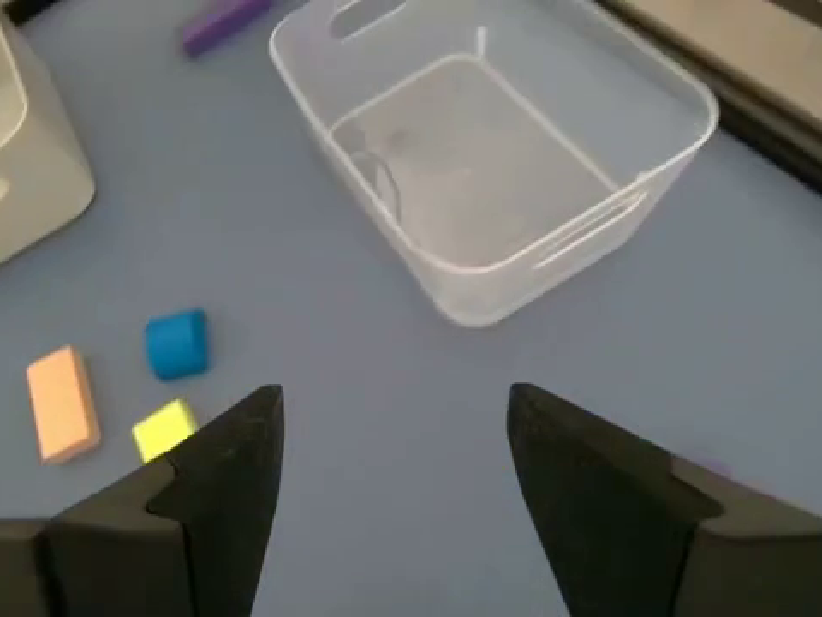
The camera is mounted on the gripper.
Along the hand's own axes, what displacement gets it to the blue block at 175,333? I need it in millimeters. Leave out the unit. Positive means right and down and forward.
(-102, 64, 188)

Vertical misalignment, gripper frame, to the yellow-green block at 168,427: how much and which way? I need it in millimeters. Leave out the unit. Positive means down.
107

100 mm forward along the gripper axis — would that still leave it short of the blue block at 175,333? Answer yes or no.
Yes

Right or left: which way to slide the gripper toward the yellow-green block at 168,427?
left

